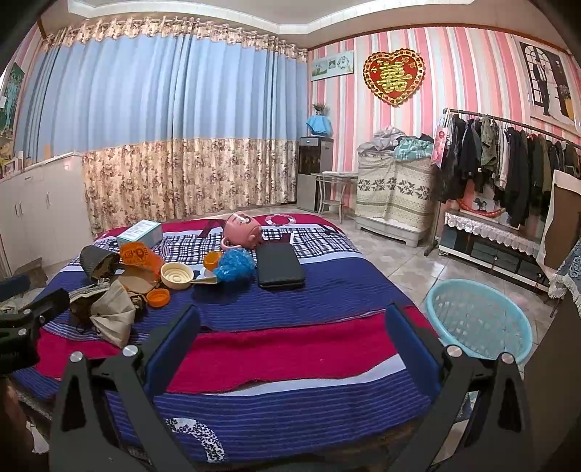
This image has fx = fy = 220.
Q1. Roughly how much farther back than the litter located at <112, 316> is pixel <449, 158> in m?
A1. 1.19 metres

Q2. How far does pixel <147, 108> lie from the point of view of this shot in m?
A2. 1.70 metres

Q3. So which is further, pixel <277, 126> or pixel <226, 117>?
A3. pixel <277, 126>

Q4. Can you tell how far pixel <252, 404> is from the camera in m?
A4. 0.17 metres

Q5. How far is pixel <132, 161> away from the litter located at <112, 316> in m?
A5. 2.32 metres

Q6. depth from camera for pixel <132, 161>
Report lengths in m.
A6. 1.80 metres

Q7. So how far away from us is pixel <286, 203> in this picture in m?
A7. 3.25 metres

